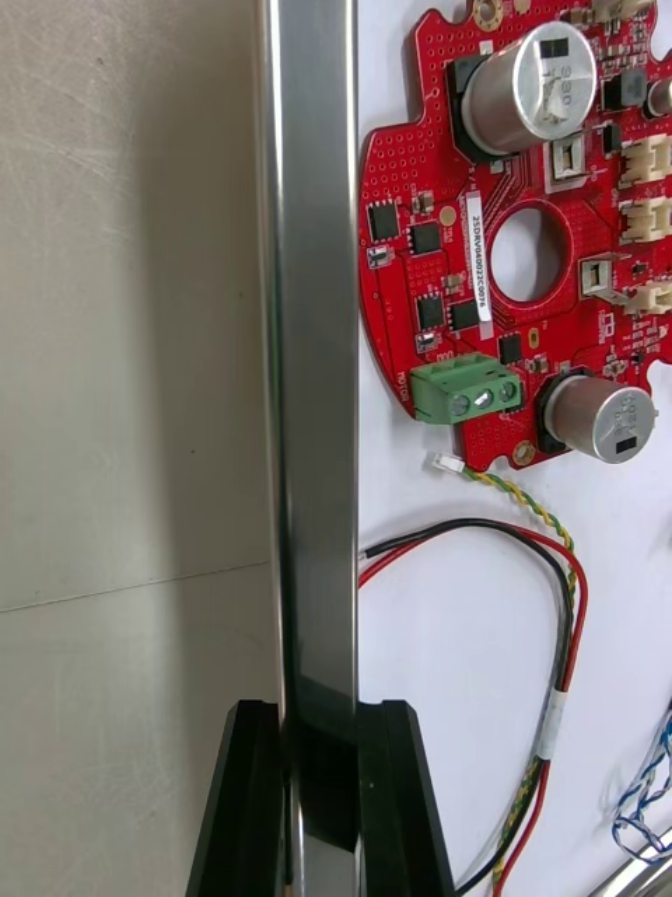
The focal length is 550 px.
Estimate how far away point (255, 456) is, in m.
0.13
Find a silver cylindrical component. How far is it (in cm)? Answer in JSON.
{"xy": [553, 79], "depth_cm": 11.3}
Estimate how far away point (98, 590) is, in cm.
12.6
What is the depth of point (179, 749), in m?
0.15
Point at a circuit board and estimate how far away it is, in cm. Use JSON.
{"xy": [420, 282], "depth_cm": 13.2}
